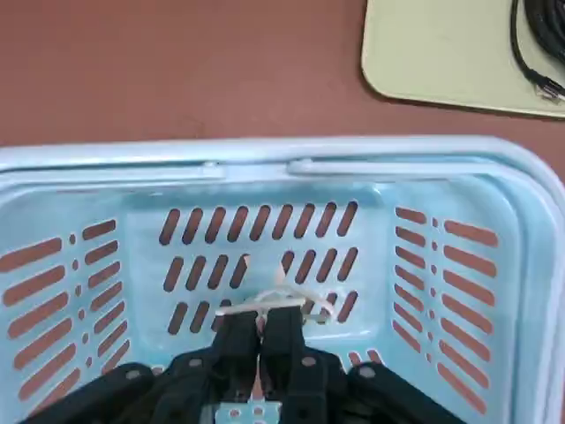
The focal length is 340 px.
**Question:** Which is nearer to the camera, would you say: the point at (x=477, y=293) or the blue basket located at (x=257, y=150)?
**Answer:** The blue basket located at (x=257, y=150)

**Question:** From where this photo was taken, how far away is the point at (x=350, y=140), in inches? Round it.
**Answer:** 6 in

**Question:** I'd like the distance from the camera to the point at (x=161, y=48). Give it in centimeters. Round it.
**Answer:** 31 cm

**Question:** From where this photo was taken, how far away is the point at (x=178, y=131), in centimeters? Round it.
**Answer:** 32 cm

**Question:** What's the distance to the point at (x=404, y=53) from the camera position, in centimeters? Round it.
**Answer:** 32 cm

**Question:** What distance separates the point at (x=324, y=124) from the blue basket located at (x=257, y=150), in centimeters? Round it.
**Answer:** 19 cm

